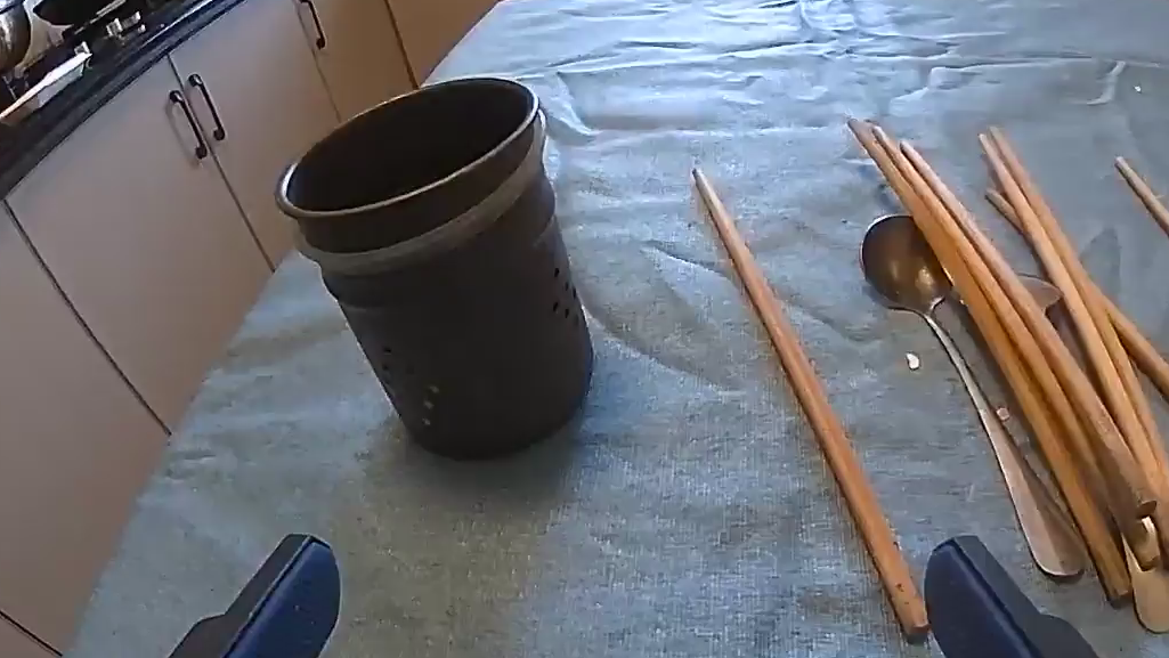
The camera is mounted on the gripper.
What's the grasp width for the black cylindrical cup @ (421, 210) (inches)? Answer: Approximately 2.7 in
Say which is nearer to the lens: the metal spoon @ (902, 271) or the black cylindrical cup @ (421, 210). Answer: The black cylindrical cup
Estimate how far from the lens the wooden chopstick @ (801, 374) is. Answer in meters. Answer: Approximately 0.228 m
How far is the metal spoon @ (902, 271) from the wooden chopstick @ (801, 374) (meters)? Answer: Approximately 0.063 m
